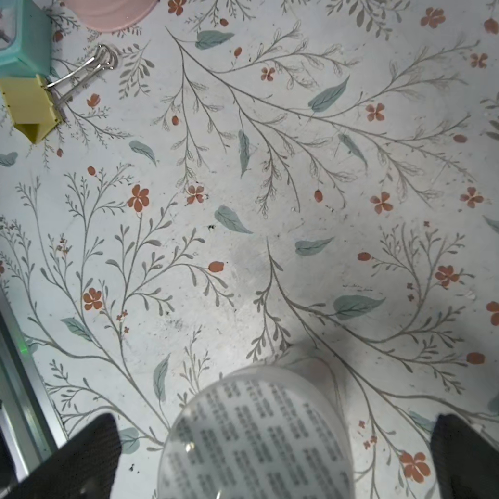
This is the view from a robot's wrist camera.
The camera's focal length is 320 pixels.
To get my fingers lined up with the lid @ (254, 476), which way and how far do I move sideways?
0.007 metres to the left.
